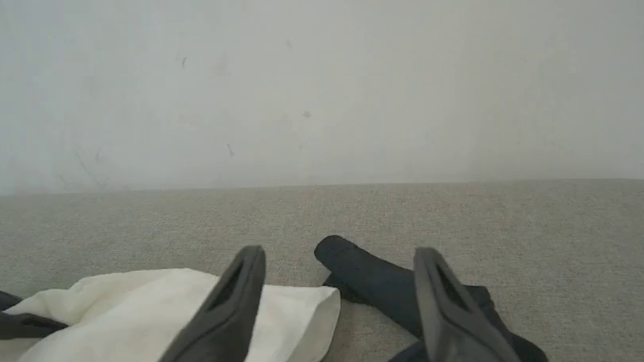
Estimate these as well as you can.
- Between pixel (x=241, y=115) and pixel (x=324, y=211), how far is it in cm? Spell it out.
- Twenty-three centimetres.
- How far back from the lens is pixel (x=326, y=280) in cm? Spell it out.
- Twenty-eight centimetres.
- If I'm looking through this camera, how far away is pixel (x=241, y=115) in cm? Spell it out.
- Fifty-five centimetres.
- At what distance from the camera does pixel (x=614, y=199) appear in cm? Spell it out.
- Thirty-six centimetres.
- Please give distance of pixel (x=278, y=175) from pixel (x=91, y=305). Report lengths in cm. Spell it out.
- Thirty-six centimetres.
